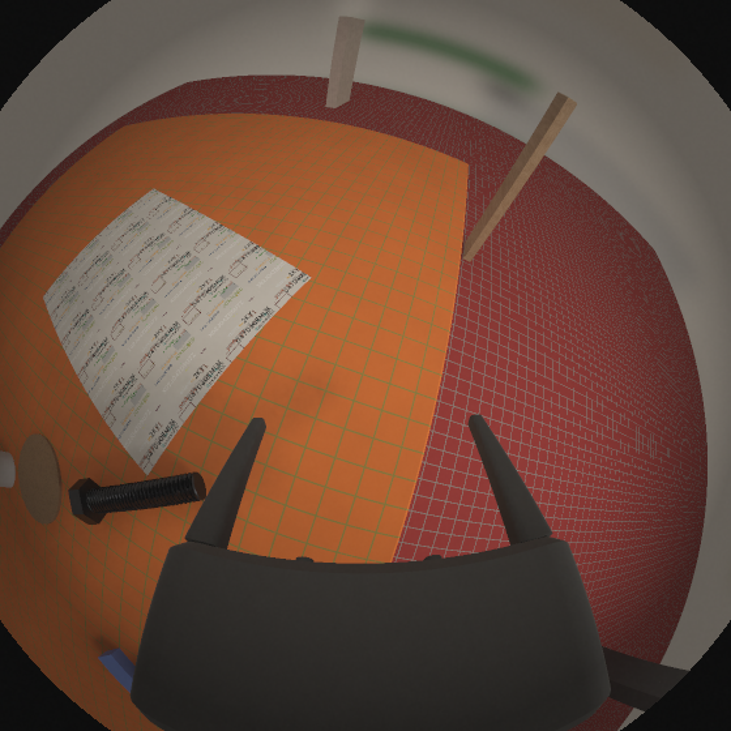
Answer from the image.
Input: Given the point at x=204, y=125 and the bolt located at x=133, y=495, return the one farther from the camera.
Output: the point at x=204, y=125
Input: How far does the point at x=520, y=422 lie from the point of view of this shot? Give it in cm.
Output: roughly 98.9 centimetres
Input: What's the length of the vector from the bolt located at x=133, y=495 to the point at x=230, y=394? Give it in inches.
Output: roughly 4.1 inches
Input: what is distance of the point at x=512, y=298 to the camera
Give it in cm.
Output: roughly 122.2 centimetres
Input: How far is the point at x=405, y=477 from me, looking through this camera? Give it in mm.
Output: roughly 184 millimetres
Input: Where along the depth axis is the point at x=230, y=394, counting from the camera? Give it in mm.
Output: roughly 183 millimetres
